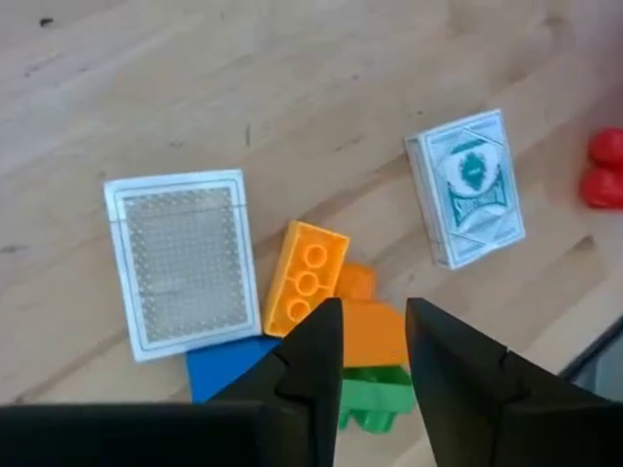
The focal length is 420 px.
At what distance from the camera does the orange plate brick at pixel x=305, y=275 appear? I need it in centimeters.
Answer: 23.5 cm
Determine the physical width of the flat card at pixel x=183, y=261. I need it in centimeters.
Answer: 6.4 cm
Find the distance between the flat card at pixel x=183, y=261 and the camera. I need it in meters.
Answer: 0.211 m
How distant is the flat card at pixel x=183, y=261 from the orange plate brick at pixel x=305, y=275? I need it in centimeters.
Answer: 6.5 cm
